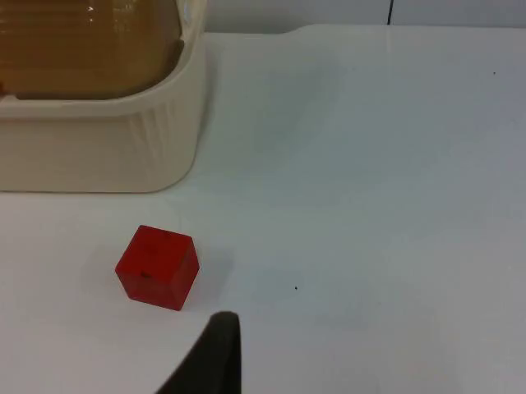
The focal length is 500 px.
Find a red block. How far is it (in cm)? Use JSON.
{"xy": [158, 267], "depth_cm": 42.0}
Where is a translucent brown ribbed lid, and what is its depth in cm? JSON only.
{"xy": [66, 48], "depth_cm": 41.4}
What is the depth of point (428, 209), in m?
0.51
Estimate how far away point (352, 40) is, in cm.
71.7
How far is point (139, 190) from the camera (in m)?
0.54
